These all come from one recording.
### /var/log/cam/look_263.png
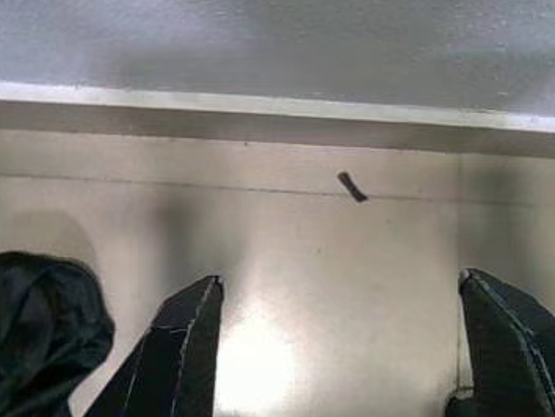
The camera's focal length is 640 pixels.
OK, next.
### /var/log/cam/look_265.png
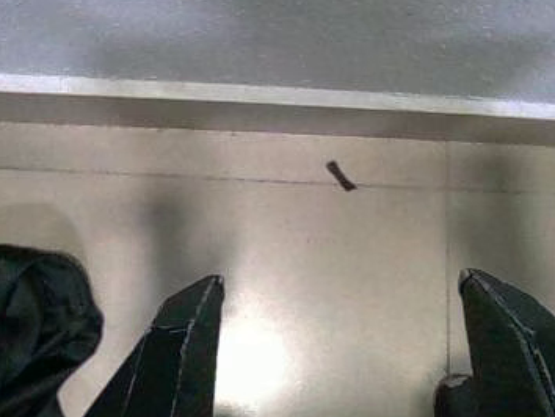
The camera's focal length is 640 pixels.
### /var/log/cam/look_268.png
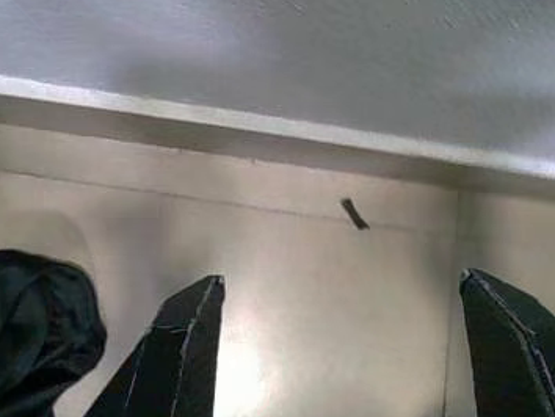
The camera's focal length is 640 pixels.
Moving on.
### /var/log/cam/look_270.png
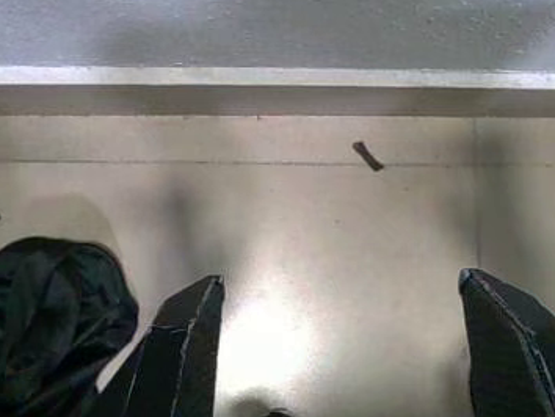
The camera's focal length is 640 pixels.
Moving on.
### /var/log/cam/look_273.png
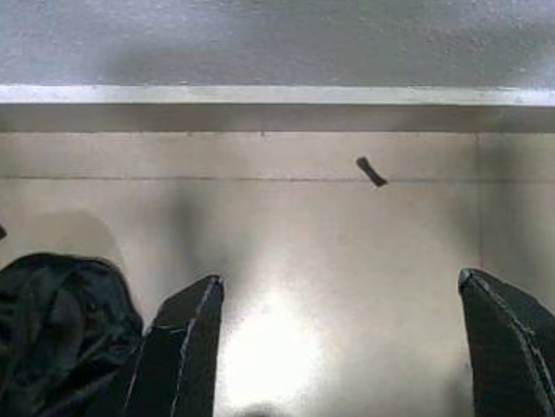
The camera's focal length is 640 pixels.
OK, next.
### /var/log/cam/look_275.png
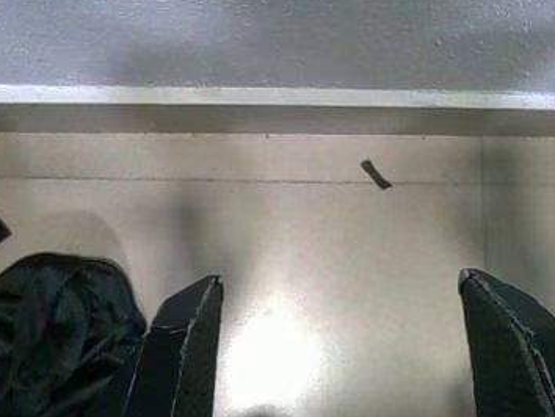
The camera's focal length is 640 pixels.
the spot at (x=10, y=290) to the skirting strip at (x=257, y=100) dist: 0.306 meters
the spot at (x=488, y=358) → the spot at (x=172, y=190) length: 0.620 meters
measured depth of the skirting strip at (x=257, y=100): 0.607 meters
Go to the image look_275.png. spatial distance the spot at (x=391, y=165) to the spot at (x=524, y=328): 0.642 meters
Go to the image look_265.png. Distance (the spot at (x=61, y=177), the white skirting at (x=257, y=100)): 0.235 meters
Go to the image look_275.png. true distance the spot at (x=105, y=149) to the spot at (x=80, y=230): 0.091 meters
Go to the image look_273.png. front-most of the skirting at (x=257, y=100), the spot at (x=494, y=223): the skirting at (x=257, y=100)
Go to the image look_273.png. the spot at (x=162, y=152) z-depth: 0.703 meters
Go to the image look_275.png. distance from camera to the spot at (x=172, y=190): 0.697 meters
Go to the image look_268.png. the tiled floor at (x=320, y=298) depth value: 0.699 meters
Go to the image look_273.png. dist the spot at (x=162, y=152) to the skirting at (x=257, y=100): 0.148 meters
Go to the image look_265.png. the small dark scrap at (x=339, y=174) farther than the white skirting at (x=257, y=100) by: 0.108 meters
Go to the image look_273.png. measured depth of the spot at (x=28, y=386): 0.590 meters
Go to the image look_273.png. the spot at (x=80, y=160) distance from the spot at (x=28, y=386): 0.243 meters
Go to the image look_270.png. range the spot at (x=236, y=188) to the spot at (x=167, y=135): 0.095 meters
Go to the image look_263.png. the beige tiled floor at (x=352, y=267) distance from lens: 0.701 meters
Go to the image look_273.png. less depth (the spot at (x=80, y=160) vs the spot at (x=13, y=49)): the spot at (x=13, y=49)
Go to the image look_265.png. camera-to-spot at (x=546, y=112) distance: 0.635 meters
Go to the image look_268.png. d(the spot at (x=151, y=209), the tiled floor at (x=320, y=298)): 0.207 meters
